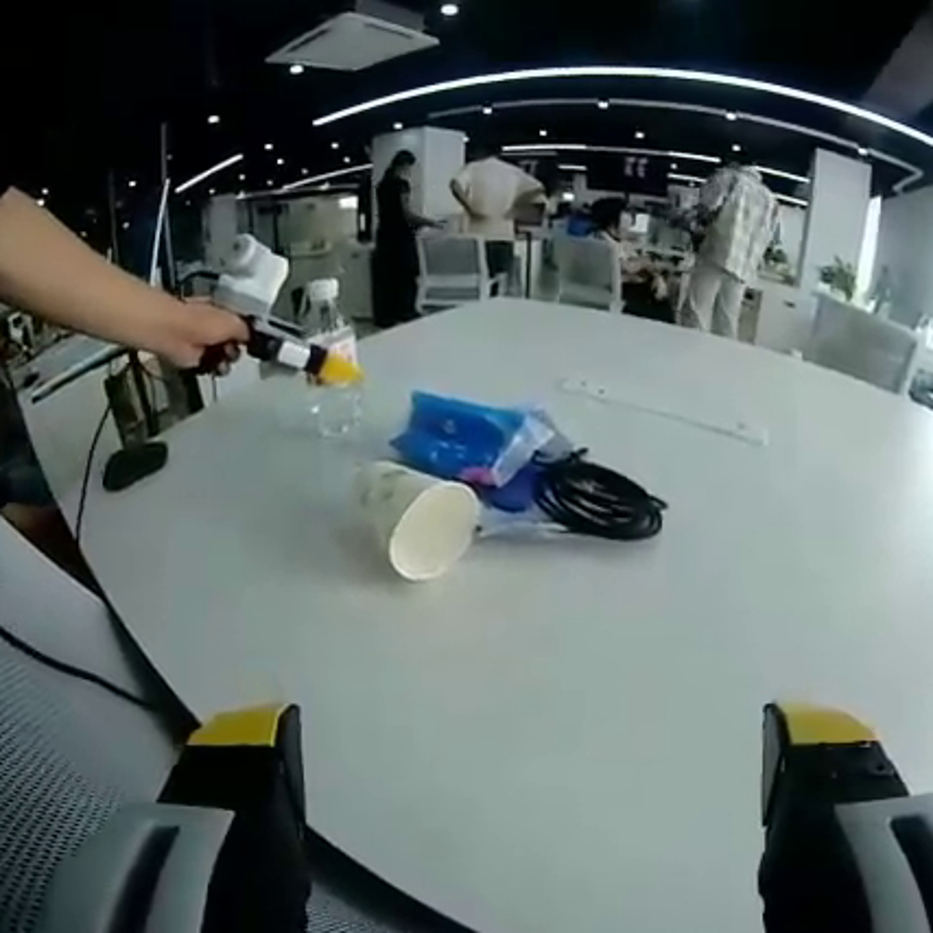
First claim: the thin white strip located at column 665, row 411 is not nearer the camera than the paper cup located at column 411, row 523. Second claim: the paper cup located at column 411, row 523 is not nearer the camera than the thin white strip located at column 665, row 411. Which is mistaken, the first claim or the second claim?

the second claim

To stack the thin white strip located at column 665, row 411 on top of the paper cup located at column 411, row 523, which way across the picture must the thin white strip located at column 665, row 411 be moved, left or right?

left

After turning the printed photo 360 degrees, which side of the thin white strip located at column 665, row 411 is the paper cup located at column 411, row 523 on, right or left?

left

